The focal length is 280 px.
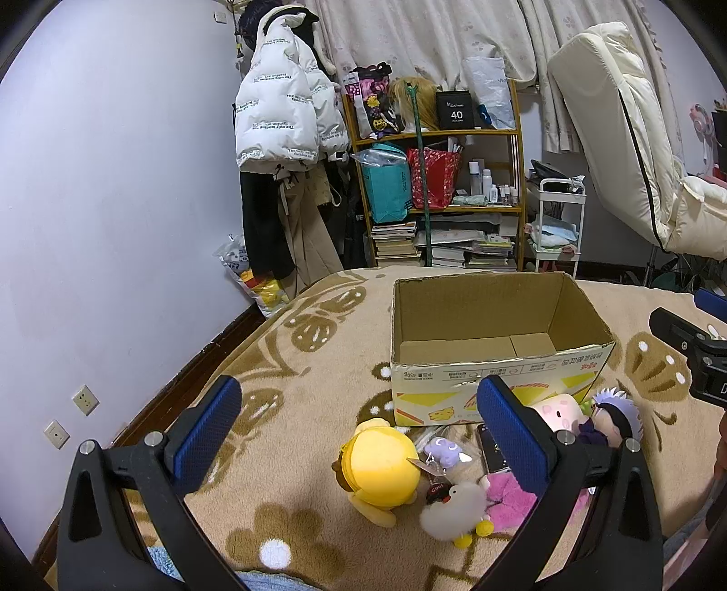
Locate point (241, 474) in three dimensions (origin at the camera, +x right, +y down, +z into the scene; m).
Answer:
(-0.136, 0.204, 0.254)

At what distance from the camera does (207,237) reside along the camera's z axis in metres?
1.079

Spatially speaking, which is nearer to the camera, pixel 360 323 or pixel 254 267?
pixel 360 323

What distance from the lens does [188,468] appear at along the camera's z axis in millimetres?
57

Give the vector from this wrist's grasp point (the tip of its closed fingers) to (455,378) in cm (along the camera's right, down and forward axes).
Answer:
(8.5, 3.7, 10.1)

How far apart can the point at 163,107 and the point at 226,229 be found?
670 millimetres

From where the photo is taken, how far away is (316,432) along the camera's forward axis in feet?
1.003

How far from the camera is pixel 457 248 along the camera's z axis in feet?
3.841

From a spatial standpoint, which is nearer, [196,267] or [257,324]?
[196,267]

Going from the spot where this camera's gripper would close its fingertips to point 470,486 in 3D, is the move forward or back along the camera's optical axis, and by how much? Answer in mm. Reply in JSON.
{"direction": "forward", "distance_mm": 65}

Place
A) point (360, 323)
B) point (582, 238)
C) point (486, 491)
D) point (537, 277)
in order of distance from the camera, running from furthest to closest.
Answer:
point (582, 238) → point (360, 323) → point (537, 277) → point (486, 491)

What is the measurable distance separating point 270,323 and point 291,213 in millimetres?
658

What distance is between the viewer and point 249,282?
1.151 metres

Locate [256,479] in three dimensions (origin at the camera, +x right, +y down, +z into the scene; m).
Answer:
(-0.116, 0.204, 0.249)

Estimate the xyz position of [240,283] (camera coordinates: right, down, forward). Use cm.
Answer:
(-53.7, -5.8, 118.4)

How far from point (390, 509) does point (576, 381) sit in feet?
0.778

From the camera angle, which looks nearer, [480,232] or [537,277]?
[537,277]

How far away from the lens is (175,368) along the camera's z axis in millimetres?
974

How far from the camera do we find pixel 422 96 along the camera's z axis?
34.95 inches

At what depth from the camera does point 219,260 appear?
3.776 feet

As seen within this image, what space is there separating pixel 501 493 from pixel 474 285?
0.248 meters

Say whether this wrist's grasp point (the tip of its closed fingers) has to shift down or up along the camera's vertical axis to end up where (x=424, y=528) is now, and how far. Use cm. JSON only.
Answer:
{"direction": "down", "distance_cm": 16.5}

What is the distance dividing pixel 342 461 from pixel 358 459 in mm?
15

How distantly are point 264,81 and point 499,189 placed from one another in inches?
40.57

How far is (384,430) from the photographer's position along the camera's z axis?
257 mm

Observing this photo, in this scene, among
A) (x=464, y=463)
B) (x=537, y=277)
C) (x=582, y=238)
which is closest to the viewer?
(x=464, y=463)

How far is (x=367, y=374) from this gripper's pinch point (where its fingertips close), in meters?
0.258
